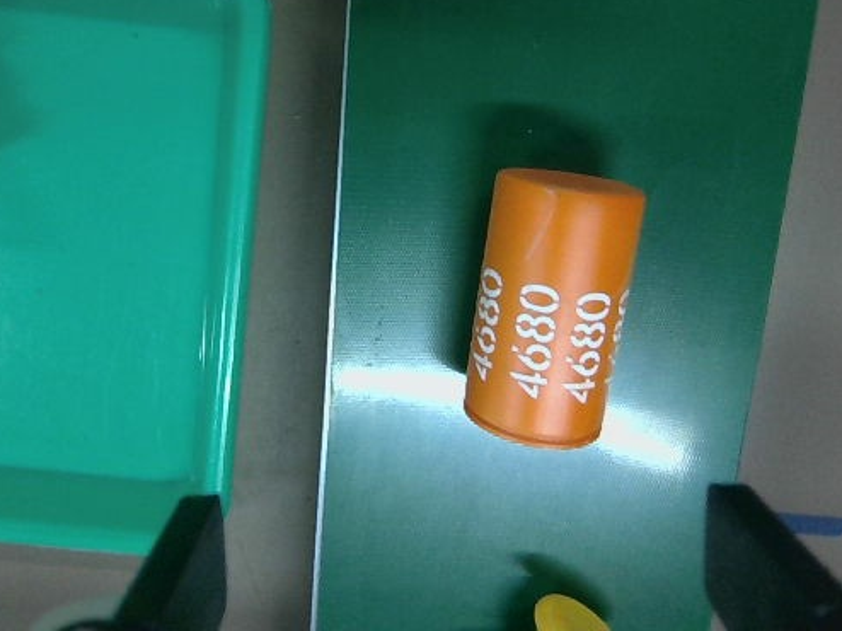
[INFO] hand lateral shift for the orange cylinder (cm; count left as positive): -3.3
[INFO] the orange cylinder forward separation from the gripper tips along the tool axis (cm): 6.6
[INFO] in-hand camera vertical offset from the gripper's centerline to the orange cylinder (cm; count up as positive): 4.6
